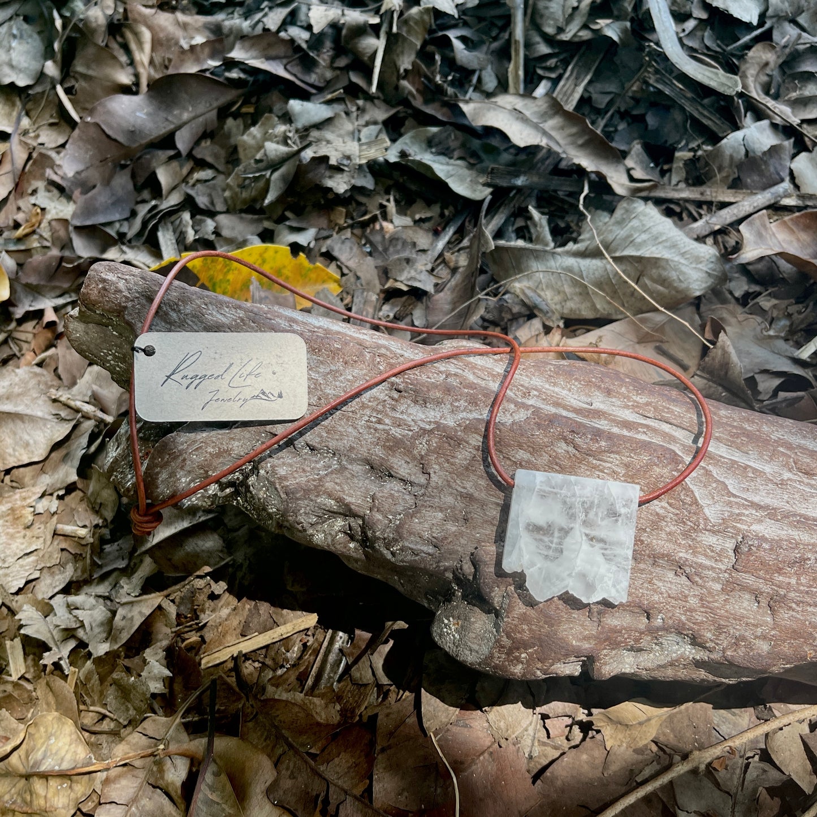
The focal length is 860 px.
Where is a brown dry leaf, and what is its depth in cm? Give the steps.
Position in the image: (598, 279)
Edge pixels: (497, 279), (719, 256)
Apparent span = sqrt((719 - 497)^2 + (279 - 256)^2) = 223 px
Physical span: about 8.3 cm
Distance = focal length * physical span / apparent span = 860 * 8.3 / 223 = 32.0 cm
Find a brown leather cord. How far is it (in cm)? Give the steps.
Position in the image: (512, 348)
Edge pixels: (132, 405), (692, 385)
Apparent span = sqrt((692 - 132)^2 + (405 - 385)^2) = 560 px
Physical span: about 16.5 cm
Distance = focal length * physical span / apparent span = 860 * 16.5 / 560 = 25.3 cm
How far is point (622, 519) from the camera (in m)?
0.24
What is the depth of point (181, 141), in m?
0.36
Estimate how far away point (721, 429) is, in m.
0.27
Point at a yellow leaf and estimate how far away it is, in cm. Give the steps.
Position in the image: (266, 260)
Edge pixels: (155, 267), (338, 279)
Apparent span = sqrt((338 - 155)^2 + (279 - 267)^2) = 183 px
Physical span: about 6.8 cm
Distance = focal length * physical span / apparent span = 860 * 6.8 / 183 = 32.0 cm
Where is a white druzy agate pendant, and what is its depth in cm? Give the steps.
Position in the image: (571, 536)
Edge pixels: (510, 497), (628, 572)
Apparent span = sqrt((628 - 510)^2 + (572 - 497)^2) = 140 px
Physical span: about 3.9 cm
Distance = focal length * physical span / apparent span = 860 * 3.9 / 140 = 24.0 cm
